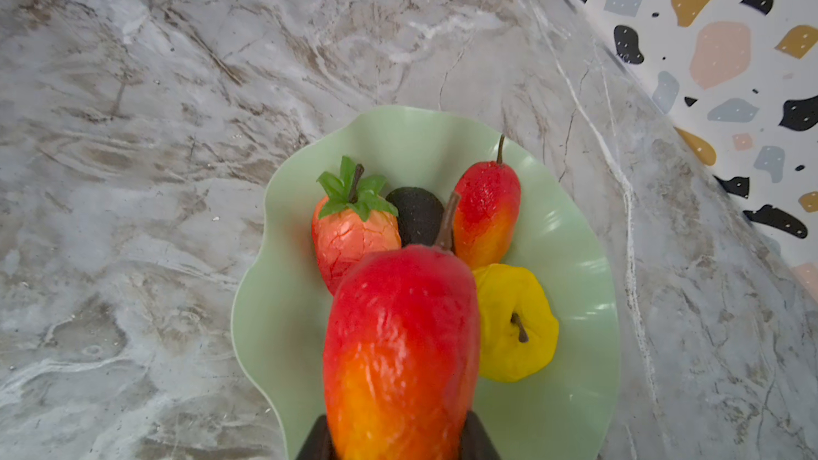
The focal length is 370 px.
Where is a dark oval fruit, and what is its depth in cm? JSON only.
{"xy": [421, 209], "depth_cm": 23.4}
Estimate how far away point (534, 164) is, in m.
0.25
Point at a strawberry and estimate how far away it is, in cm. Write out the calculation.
Pixel: (355, 218)
Edges: (312, 230), (397, 212)
Size in pixels = sqrt((397 - 312)^2 + (230 - 212)^2) = 87 px
Physical size ≈ 4.7 cm
Distance = focal length * physical size / size in pixels = 370 * 4.7 / 87 = 20.0 cm
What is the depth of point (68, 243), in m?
0.21
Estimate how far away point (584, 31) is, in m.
0.42
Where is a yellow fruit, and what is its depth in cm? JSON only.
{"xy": [520, 324], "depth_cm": 20.7}
